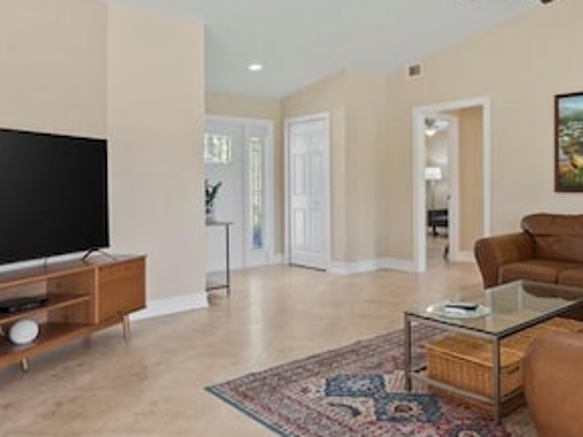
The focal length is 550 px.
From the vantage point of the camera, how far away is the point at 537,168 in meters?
5.16

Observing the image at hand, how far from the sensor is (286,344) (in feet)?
13.4

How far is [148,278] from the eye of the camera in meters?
5.01

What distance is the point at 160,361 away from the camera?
3.91 metres

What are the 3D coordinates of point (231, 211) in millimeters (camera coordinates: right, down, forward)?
(-702, -118, 7464)

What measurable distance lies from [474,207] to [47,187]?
563 cm

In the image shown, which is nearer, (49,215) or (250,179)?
(49,215)

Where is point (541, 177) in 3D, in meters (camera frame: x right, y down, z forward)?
(2.53, -0.42, 5.13)

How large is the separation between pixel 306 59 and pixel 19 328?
3.93 m

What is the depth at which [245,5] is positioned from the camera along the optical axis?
4775mm

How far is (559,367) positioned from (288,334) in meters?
2.94

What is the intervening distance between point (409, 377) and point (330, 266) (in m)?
4.11

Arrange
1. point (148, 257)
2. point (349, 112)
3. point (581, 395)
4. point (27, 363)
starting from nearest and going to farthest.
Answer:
point (581, 395) < point (27, 363) < point (148, 257) < point (349, 112)

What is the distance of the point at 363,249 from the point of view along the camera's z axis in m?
7.00

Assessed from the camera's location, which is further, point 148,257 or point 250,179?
point 250,179

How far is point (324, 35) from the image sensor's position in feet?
18.3

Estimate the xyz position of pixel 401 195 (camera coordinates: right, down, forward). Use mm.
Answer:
(1443, -307, 6866)

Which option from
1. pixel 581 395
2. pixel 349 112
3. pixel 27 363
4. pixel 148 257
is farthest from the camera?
pixel 349 112

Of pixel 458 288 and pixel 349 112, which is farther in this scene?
pixel 349 112

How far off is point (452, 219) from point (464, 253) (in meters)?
0.53

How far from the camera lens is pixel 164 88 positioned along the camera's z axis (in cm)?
495

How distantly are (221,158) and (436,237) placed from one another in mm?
4756

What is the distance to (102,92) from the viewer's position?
4.67 meters
